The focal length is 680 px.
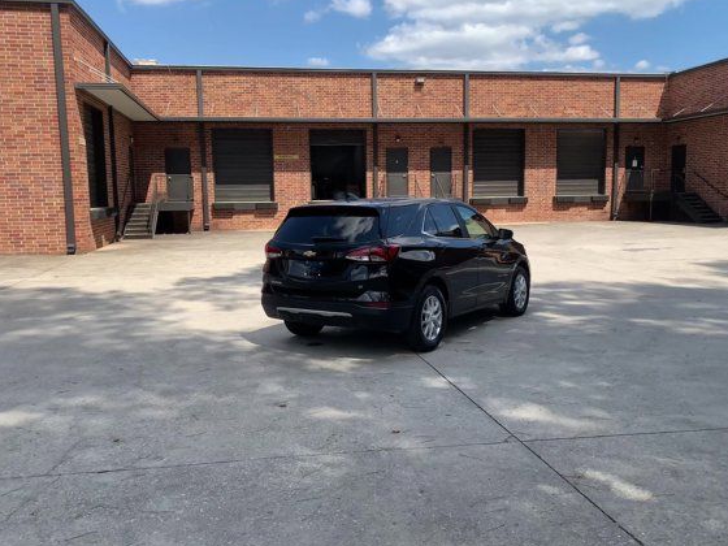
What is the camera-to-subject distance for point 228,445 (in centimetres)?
439

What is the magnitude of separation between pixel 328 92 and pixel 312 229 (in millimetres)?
19936

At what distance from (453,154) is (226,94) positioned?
890cm

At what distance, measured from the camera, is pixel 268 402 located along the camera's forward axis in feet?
17.3

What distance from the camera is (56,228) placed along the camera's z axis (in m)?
16.4

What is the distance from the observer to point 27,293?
10.9 metres

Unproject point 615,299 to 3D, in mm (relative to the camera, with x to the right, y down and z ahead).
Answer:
(3610, 382, 9753)

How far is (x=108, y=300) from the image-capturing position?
1010cm

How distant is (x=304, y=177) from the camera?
85.7 ft

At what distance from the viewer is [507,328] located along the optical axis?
800 centimetres

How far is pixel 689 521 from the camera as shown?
10.8ft

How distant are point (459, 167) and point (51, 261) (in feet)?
53.8

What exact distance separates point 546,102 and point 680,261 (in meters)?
14.7

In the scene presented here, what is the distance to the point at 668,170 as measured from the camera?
28507 mm

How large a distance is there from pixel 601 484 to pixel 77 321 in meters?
6.94

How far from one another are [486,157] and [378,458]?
79.8 ft

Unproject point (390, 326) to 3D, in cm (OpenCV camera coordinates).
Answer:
(25, 51, 650)

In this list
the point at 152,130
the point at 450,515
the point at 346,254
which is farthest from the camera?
the point at 152,130

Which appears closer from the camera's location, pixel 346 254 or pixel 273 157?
pixel 346 254

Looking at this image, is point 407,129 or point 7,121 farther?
point 407,129

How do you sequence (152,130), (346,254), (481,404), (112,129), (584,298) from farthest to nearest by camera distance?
(152,130) > (112,129) > (584,298) > (346,254) > (481,404)

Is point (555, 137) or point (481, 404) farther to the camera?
point (555, 137)

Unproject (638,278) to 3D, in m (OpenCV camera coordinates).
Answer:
(4.74, 0.10, 11.73)
